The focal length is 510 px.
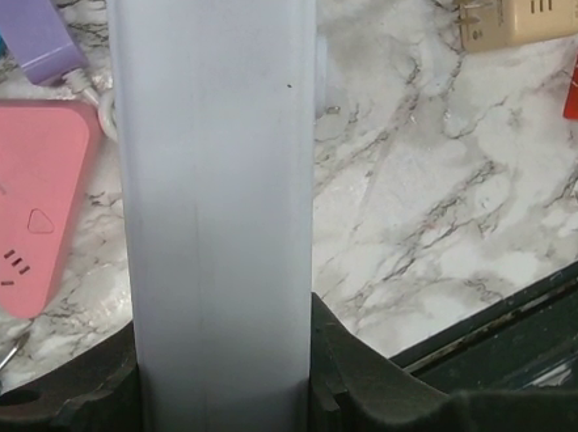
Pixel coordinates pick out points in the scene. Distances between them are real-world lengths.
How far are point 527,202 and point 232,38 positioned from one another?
40.8 centimetres

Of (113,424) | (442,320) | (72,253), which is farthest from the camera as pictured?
(442,320)

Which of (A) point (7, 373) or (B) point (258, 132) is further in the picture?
(A) point (7, 373)

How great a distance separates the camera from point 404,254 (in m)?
0.404

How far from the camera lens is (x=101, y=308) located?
0.346 metres

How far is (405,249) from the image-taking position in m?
0.403

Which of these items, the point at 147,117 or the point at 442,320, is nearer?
the point at 147,117

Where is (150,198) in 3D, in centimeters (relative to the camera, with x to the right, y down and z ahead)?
(-2.1, -0.3, 7.6)

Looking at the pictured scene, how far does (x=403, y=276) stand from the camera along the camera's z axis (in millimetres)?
407

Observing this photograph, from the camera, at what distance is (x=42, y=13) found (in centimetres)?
26.1

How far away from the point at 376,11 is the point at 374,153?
0.319 ft

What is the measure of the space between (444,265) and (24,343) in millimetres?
319

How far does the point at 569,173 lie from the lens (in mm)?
432

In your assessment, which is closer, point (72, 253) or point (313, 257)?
point (72, 253)

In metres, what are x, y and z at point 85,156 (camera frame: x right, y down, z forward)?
(-0.113, -0.033, 0.282)

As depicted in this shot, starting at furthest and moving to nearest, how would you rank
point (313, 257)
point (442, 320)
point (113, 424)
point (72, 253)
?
point (442, 320)
point (313, 257)
point (72, 253)
point (113, 424)

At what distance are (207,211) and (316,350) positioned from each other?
0.038 m

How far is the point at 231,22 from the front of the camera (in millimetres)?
71

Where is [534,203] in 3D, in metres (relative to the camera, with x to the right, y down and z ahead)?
(0.200, -0.010, 0.428)

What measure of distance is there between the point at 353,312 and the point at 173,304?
1.095 feet

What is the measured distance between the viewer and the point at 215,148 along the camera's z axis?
0.075 m

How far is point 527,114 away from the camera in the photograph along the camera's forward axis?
410mm

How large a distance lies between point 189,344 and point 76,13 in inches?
11.47
